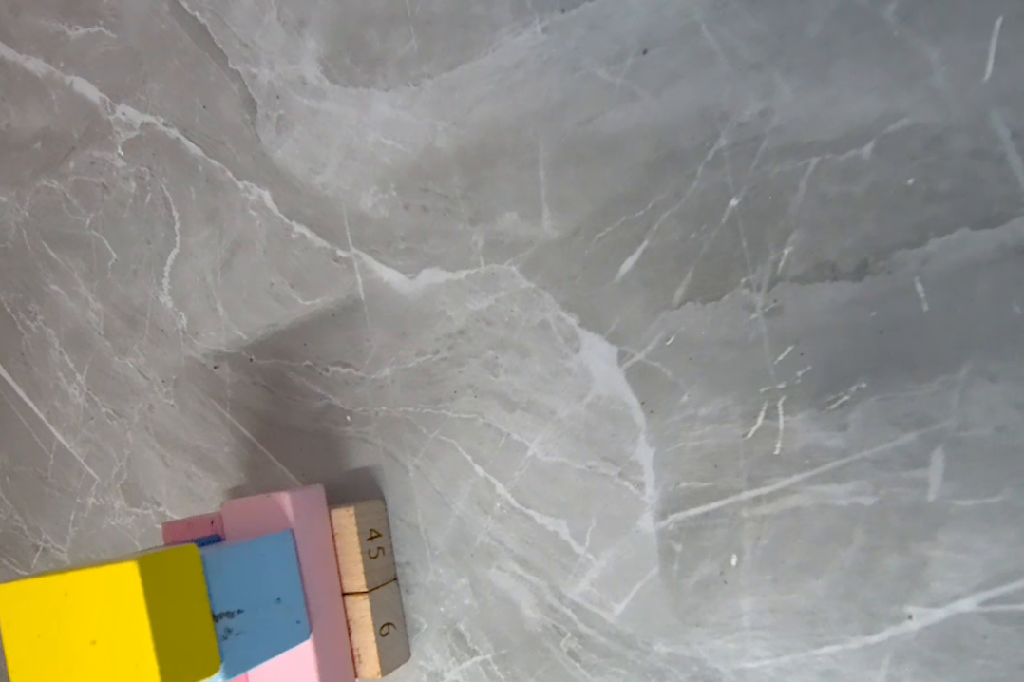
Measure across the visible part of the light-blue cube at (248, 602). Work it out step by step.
Physical size: about 3.0 cm
Opposite edges: (238, 543), (259, 665)
Size in pixels = sqrt((259 - 238)^2 + (665 - 543)^2) = 124 px
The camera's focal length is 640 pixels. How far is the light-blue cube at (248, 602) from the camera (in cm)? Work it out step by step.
Depth = focal length * physical size / size in pixels = 640 * 3.0 / 124 = 15.5 cm
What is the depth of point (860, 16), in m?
0.142
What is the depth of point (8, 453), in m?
0.294
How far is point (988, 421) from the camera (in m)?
0.137
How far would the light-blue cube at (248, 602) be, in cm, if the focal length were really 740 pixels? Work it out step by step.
Depth = focal length * physical size / size in pixels = 740 * 3.0 / 124 = 17.9 cm
